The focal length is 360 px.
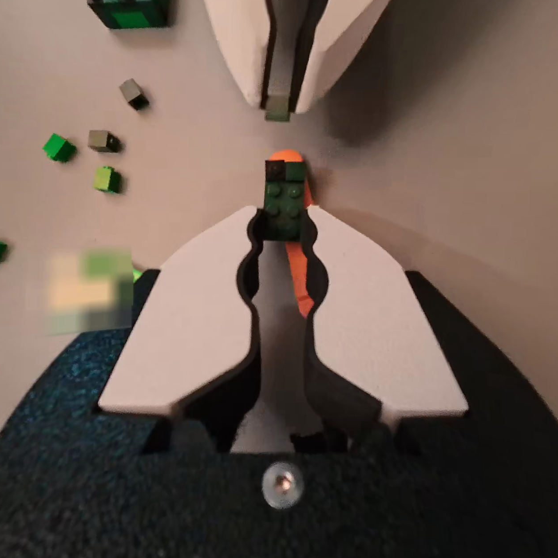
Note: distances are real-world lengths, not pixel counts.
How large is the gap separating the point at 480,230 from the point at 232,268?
0.356 ft

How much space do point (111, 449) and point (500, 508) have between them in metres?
0.057

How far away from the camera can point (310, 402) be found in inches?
3.18

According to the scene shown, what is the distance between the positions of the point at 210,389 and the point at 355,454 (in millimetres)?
27

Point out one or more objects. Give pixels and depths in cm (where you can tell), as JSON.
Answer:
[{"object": "orange brick separator", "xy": [298, 267]}, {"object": "dark green plate", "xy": [284, 209], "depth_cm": 14.0}]

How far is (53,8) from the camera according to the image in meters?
0.171

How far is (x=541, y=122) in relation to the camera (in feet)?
0.464

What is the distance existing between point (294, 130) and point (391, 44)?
0.058 m

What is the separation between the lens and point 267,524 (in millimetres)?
50

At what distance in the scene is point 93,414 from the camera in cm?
6.5

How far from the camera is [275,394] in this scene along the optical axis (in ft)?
0.512

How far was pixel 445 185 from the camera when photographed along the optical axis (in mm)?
147

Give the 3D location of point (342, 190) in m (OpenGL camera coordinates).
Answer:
(0.028, 0.040, -0.153)

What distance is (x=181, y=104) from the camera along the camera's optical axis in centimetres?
16.2

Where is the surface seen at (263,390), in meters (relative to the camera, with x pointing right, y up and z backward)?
(-0.006, -0.045, -0.157)
